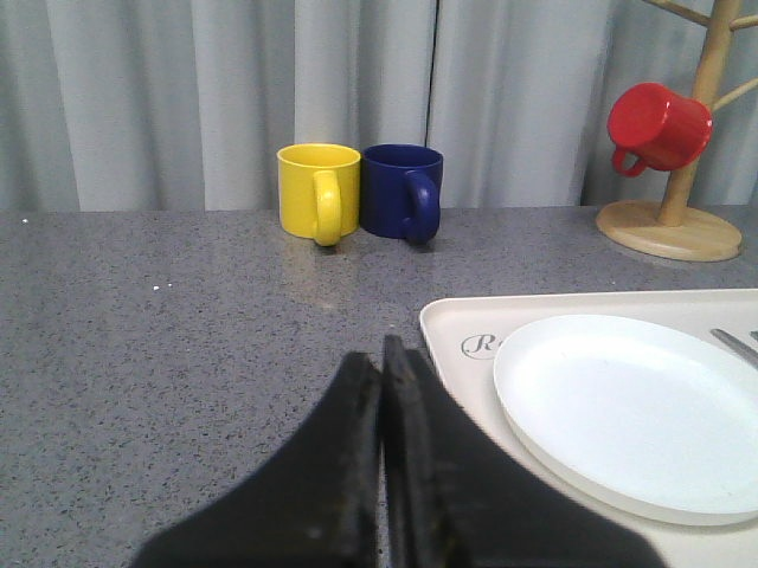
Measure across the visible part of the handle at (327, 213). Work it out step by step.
Actual size ≈ 7.5 cm
Edge pixels: (327, 170), (327, 245)
Size in pixels = 245 - 170 = 75 px
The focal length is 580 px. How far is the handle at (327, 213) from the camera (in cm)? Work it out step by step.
Depth = focal length · actual size / size in pixels = 580 · 7.5 / 75 = 58.0 cm
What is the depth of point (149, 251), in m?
0.577
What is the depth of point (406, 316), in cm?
48.7
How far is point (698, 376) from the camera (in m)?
0.415
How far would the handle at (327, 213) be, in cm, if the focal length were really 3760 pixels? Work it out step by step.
Depth = focal length · actual size / size in pixels = 3760 · 7.5 / 75 = 376.0 cm
